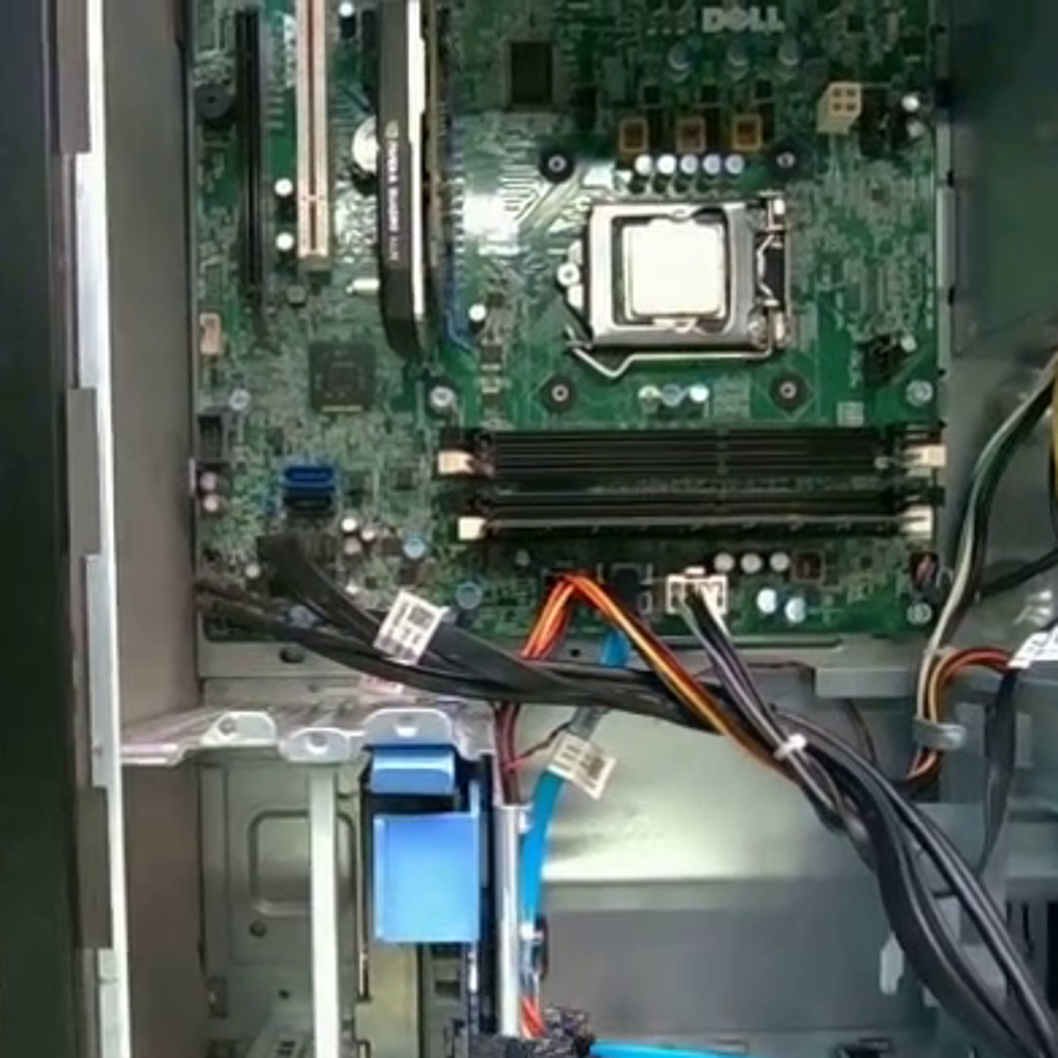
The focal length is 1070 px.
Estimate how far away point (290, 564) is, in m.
0.300
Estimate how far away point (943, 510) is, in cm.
35.6
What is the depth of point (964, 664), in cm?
33.1
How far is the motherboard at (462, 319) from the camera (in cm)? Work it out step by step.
Physical size ≈ 24.3 cm
Edge pixels: (196, 319), (937, 319)
Apparent size = 937 - 196 = 741 px
Depth = focal length · physical size / apparent size = 1070 · 24.3 / 741 = 35.1 cm
